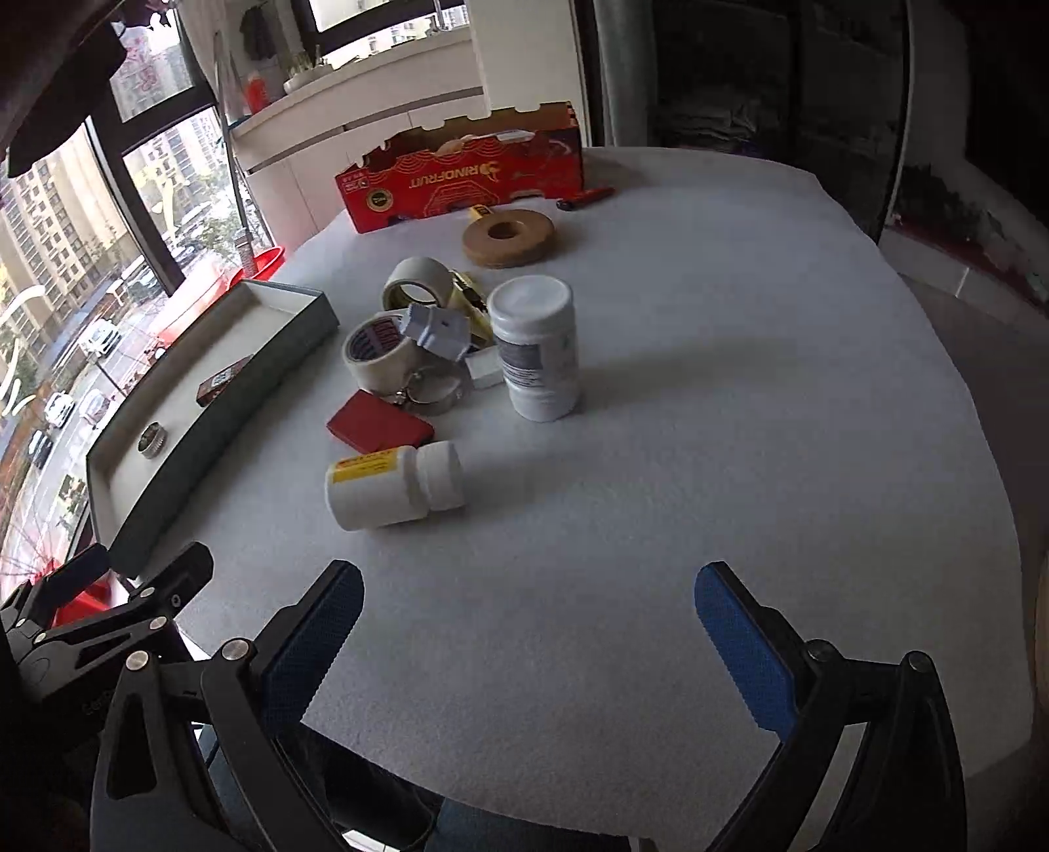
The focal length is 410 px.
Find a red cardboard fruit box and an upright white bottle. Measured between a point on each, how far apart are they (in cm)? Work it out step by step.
Red cardboard fruit box: pixel (459, 177), depth ≈ 37.7 cm
Upright white bottle: pixel (539, 347), depth ≈ 17.3 cm
Offset in the image plane ≈ 27.4 cm
Depth offset = 37.7 - 17.3 = 20.4 cm
Straight-line distance = √(offset in the image plane² + depth offset²) = √(27.4² + 20.4²) = 34.2 cm
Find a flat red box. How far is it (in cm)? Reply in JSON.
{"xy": [379, 423], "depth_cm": 22.1}
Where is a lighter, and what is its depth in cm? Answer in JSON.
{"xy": [587, 194], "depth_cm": 37.5}
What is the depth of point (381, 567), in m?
0.18
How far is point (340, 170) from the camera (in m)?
1.10
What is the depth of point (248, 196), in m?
1.15
